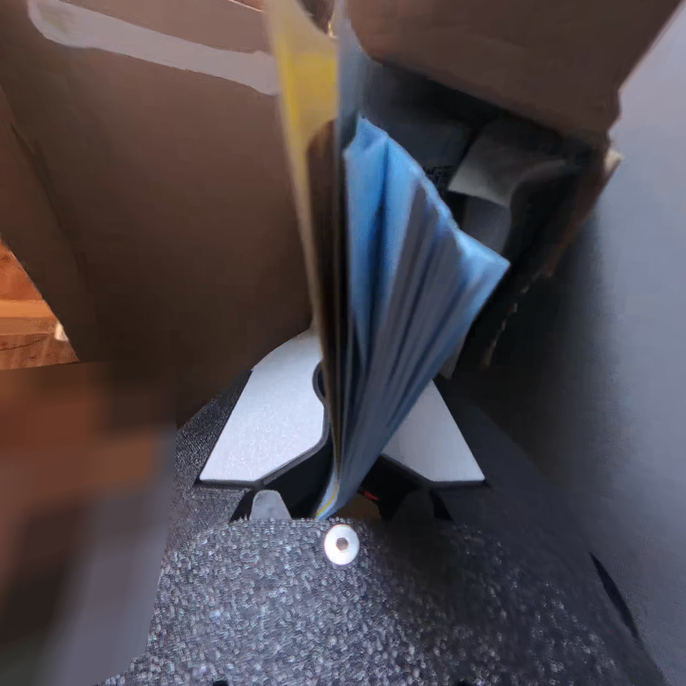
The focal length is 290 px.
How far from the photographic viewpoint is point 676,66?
0.488 feet

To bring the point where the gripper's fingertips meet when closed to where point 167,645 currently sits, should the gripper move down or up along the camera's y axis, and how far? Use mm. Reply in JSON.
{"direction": "down", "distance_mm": 50}

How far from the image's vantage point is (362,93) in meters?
0.072

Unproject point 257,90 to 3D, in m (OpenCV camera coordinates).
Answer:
(-0.023, -0.068, 0.077)

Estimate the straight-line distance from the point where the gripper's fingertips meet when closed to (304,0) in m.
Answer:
0.106

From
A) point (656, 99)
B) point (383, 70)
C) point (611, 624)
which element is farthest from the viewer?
point (656, 99)

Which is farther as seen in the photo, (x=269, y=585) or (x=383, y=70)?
(x=383, y=70)

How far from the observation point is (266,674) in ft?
0.122

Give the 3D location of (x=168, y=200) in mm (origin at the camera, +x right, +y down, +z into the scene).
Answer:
(-57, -47, 94)

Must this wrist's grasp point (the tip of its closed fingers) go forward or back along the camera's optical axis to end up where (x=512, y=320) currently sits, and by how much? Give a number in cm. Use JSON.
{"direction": "forward", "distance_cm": 6.1}

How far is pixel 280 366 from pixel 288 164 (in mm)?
66

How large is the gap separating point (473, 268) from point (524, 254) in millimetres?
81

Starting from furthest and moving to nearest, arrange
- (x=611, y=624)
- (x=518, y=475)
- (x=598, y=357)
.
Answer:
(x=598, y=357), (x=518, y=475), (x=611, y=624)

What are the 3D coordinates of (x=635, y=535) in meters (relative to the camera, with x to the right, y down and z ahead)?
(0.090, 0.059, 0.089)

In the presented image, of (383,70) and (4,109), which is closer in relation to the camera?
(4,109)

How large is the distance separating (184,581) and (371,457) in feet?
0.128

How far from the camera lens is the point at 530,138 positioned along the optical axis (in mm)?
109

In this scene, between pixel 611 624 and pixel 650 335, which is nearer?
pixel 611 624

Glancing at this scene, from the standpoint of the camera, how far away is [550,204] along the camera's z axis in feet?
0.328

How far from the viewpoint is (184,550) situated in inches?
1.92

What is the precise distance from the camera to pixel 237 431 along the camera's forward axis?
0.245 feet

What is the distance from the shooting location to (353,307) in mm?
56

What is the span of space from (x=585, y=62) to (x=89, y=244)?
0.545ft

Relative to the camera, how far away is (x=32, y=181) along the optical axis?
83 mm

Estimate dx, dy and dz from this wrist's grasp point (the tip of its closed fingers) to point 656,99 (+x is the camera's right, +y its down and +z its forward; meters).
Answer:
(0.167, -0.121, 0.009)

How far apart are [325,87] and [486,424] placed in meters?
0.083

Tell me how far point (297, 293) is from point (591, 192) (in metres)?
0.111
